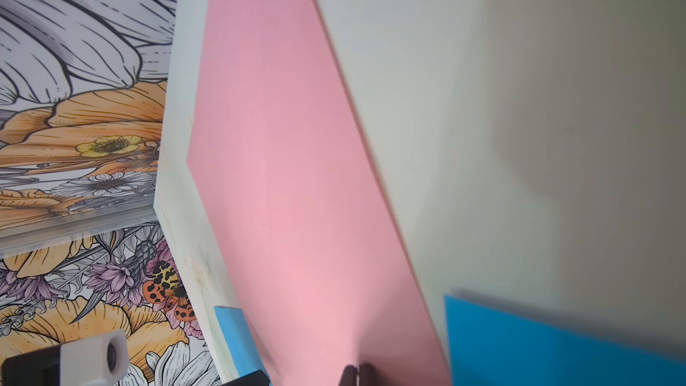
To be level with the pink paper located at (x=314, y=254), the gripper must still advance 2.3 centimetres.
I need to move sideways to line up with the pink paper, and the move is 1.8 centimetres left.
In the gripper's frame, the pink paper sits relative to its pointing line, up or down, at 3.4 centimetres up.
